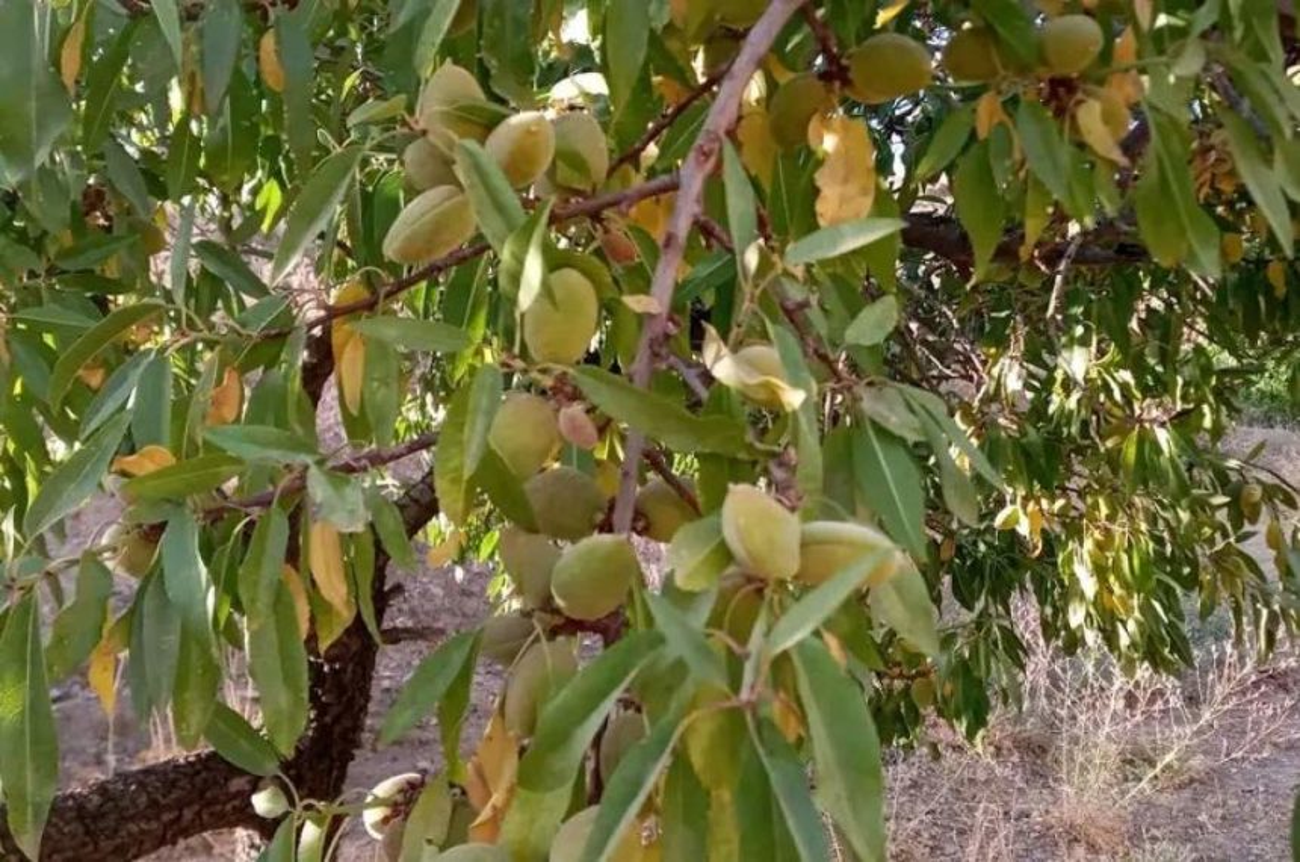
the yellowing leaf @ (842, 168) depth from viewpoint = 84.6 centimetres
Euclidean distance the spot at pixel (776, 384) to the unripe almond @ (842, 551) = 6.6 centimetres
range to the unripe almond @ (842, 551) = 64.1 centimetres
straight-line distance the twig @ (484, 247) to the spot at pixel (801, 209) = 15.8 centimetres
the spot at pixel (801, 209) camera range = 91.0 centimetres
